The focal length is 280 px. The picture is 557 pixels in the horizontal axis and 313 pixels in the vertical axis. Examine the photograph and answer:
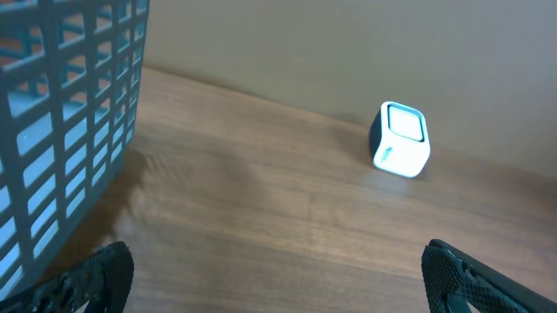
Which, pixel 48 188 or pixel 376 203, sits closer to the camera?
pixel 48 188

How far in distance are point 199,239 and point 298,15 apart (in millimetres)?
442

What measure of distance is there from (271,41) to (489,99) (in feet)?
1.574

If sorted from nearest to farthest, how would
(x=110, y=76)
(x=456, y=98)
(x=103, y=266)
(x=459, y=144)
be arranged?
(x=103, y=266) < (x=110, y=76) < (x=456, y=98) < (x=459, y=144)

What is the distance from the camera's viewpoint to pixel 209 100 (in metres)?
0.552

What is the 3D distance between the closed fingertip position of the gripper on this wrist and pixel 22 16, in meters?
0.142

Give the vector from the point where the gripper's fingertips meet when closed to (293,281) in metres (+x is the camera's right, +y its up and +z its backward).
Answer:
(0.015, -0.091, -0.186)

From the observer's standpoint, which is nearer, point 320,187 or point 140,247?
point 140,247

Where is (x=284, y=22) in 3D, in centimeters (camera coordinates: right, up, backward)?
(0.9, 25.8, -53.8)

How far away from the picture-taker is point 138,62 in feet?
0.909

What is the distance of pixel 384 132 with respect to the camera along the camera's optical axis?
0.494 meters

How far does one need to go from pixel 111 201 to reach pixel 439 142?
675 mm

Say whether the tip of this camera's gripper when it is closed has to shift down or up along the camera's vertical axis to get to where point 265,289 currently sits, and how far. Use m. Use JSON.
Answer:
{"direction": "down", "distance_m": 0.092}

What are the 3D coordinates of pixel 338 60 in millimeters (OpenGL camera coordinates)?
(121, 197, -574)

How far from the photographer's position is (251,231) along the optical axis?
0.317 meters

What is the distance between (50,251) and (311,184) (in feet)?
0.997

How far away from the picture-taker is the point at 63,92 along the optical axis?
160 millimetres

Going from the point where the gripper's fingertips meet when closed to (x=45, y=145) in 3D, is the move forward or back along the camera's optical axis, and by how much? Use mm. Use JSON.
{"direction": "forward", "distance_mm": 63}

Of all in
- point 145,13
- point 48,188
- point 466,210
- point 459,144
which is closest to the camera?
point 48,188

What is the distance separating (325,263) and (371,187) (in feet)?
0.619

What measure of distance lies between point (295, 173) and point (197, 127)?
0.584ft

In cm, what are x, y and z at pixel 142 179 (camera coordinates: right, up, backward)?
(-16.4, -2.7, -33.7)

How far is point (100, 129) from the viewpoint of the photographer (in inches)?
9.07

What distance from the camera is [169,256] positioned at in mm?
268

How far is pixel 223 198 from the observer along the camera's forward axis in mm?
347

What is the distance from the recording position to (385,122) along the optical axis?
51.0 centimetres
